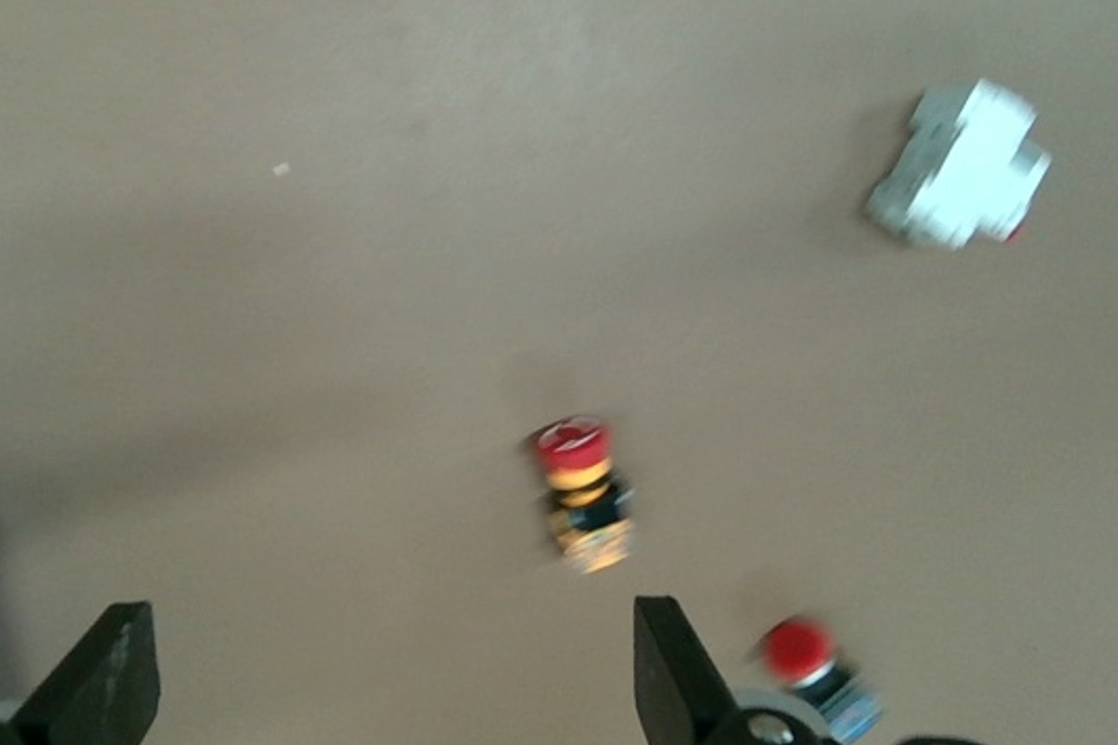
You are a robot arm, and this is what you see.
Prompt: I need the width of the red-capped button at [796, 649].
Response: 0.040 metres

